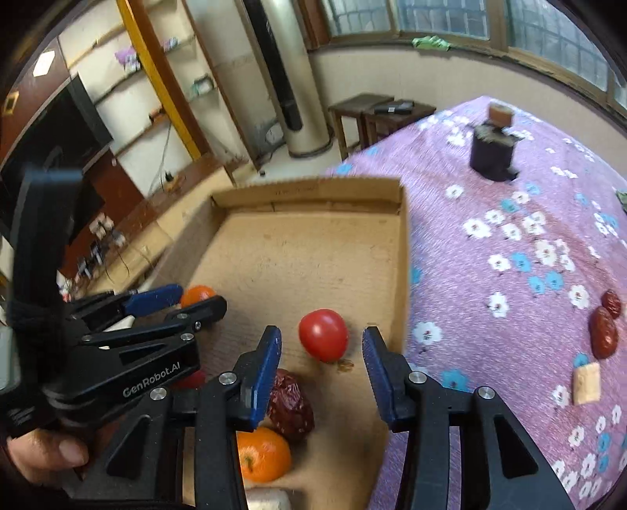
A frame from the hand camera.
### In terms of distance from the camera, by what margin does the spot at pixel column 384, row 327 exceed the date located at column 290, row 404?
3.8 cm.

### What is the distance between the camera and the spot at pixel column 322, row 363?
14.8 cm.

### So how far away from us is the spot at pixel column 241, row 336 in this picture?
17.0 cm.

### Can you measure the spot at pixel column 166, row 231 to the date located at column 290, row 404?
164.3 cm.

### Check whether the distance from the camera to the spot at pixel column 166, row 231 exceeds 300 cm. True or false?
False.

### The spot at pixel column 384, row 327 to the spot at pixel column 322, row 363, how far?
4.7 cm.

